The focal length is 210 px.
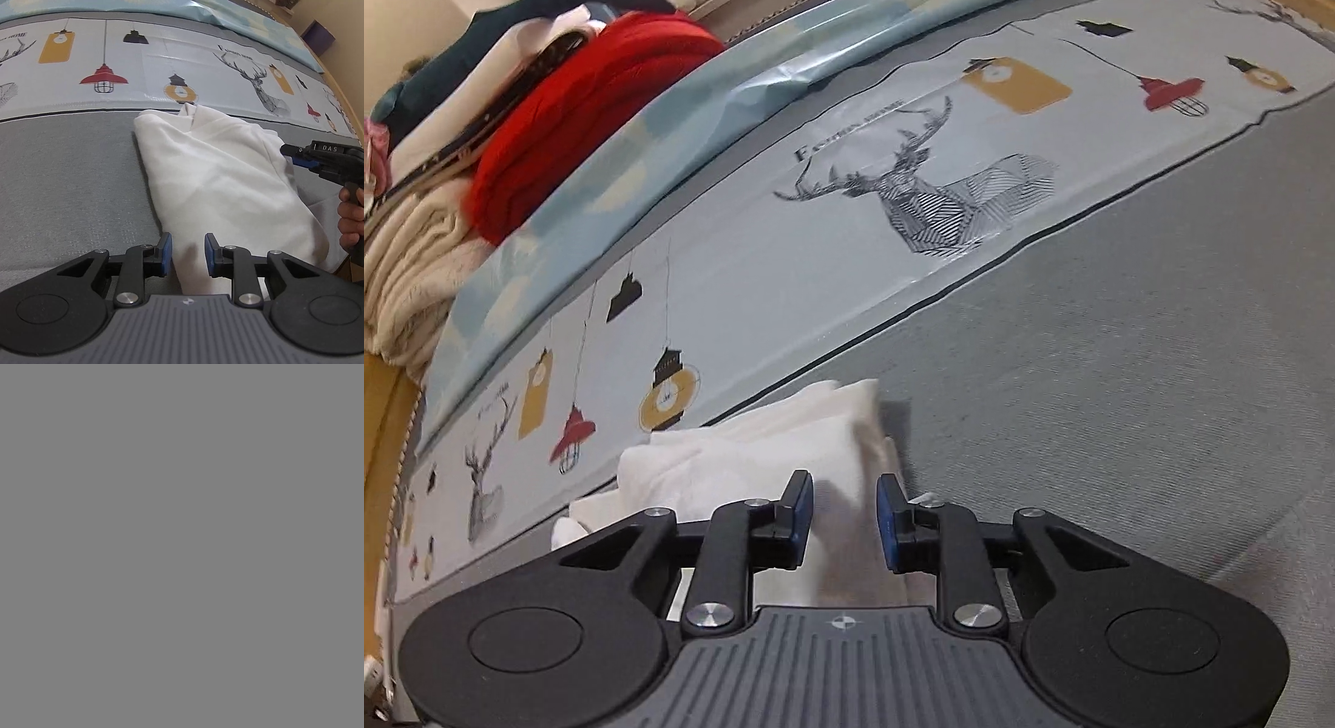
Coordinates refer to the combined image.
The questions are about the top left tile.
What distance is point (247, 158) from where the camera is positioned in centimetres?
26.2

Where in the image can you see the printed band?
[140,70]

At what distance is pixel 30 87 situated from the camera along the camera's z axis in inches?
9.29

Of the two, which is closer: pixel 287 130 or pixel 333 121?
pixel 287 130

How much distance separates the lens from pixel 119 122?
0.894ft

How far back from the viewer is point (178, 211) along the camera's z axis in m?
0.206

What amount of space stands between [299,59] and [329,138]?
490mm

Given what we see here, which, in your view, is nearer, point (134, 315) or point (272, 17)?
point (134, 315)

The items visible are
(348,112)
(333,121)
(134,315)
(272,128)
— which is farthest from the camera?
(348,112)

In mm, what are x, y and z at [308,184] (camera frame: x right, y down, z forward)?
(265, 5, 384)

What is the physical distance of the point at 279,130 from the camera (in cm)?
41.6

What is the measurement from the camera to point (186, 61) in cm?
38.8

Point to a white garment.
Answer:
(223, 179)

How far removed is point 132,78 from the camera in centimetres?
31.3

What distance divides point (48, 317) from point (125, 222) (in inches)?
7.25

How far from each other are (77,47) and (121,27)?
5.27 inches

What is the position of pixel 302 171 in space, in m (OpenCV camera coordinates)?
(0.254, -0.024, 0.393)

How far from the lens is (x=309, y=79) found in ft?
2.297

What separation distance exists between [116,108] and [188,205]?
180 mm
